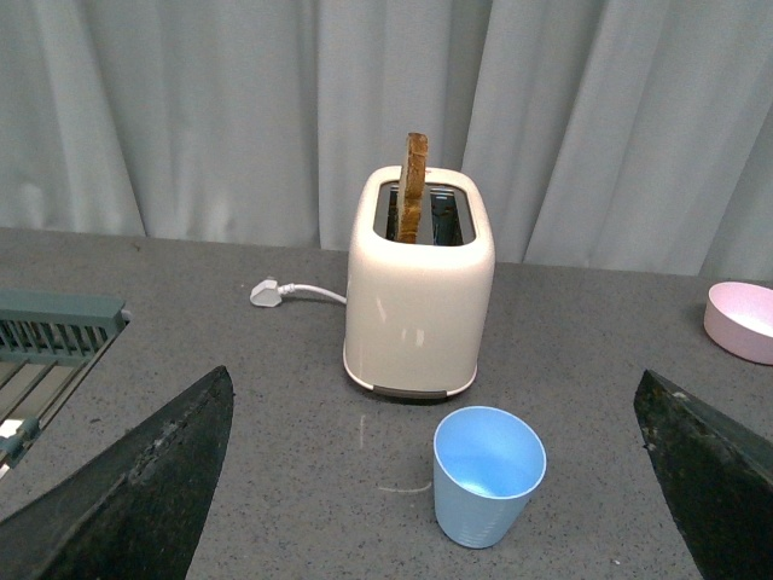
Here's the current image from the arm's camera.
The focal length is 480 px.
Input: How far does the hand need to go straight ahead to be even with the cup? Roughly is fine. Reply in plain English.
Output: 19cm forward.
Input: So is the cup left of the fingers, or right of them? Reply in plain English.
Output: Right!
